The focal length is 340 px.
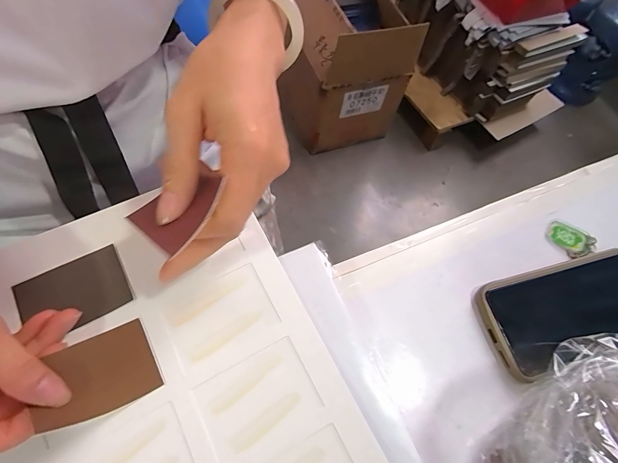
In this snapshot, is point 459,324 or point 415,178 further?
point 415,178

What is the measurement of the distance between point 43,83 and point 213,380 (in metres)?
0.22

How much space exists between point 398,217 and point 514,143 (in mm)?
575

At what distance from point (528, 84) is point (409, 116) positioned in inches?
16.45

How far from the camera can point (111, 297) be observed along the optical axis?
234 millimetres

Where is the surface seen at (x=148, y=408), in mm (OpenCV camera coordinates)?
(-99, 110, 209)

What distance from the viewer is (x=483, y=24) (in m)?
1.09

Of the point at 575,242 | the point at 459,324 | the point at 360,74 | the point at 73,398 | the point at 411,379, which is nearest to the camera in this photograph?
the point at 73,398

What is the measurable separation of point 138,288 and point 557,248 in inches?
14.59

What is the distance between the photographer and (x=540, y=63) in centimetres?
116.8

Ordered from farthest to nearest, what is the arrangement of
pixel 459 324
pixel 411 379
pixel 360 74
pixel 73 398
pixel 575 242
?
1. pixel 360 74
2. pixel 575 242
3. pixel 459 324
4. pixel 411 379
5. pixel 73 398

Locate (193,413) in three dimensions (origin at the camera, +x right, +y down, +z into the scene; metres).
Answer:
(-0.072, 0.114, 0.211)

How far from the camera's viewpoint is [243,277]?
250 mm

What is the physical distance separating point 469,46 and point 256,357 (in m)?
1.39

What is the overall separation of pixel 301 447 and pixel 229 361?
7.0cm

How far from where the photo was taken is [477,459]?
23.9 cm

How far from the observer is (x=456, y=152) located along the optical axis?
140.2 centimetres

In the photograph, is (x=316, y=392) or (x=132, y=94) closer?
(x=316, y=392)

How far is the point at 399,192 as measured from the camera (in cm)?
128.2

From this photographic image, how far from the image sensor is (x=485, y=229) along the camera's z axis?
33.9cm

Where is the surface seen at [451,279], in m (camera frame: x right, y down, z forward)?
(0.129, 0.043, 0.306)

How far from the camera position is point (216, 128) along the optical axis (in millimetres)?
177
